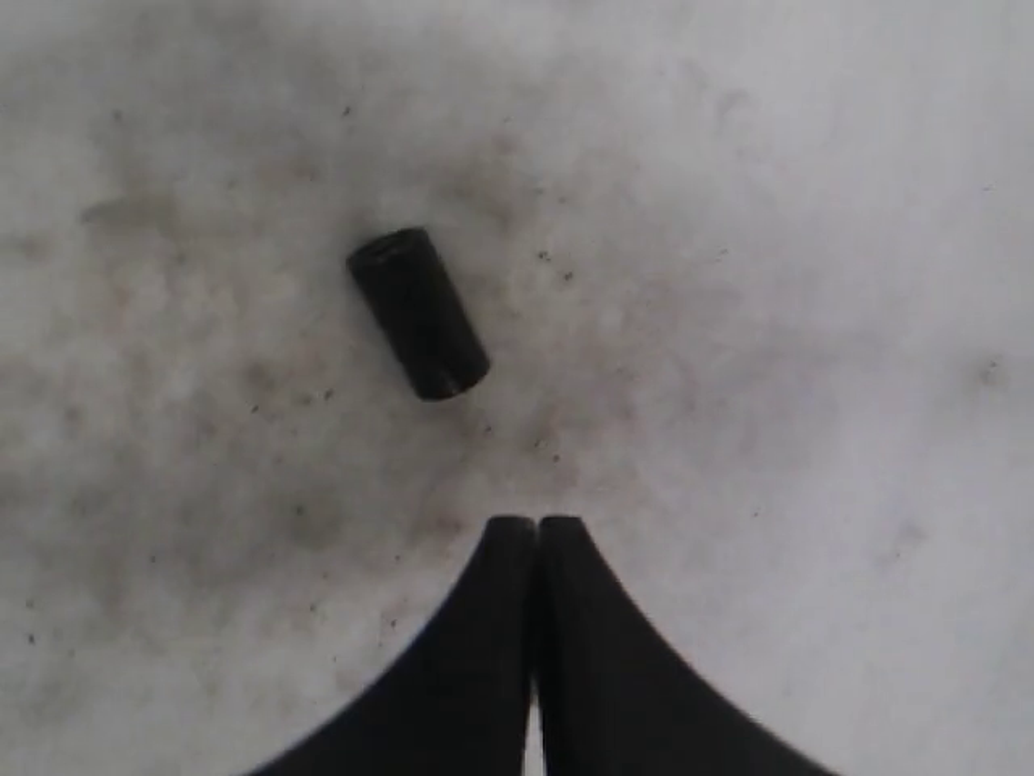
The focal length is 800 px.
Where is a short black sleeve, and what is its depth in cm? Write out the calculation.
Pixel: (417, 312)
Edge pixels: (379, 236), (462, 392)
Span in pixels = √((462 - 379)² + (392 - 236)²) = 177 px
Real span ≈ 3.6 cm
Depth = focal length × real span / span in pixels = 800 × 3.6 / 177 = 16.3 cm
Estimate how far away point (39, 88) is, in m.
0.134
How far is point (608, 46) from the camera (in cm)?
18.9
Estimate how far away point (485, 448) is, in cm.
18.8
